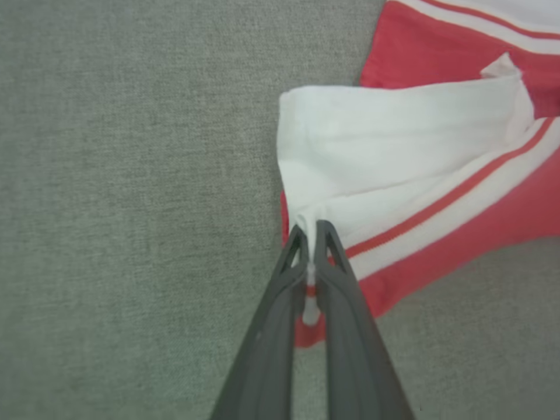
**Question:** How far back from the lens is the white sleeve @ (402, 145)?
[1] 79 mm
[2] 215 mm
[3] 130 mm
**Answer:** 3

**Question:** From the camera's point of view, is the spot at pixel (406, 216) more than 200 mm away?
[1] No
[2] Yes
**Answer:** 1

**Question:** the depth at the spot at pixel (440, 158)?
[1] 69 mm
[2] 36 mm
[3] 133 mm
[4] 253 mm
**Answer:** 3

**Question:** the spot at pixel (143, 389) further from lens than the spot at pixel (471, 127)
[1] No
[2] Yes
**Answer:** 1

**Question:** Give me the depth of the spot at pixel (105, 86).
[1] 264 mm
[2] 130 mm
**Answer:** 2

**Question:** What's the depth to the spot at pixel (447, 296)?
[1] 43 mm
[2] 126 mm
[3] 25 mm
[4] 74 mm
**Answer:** 2

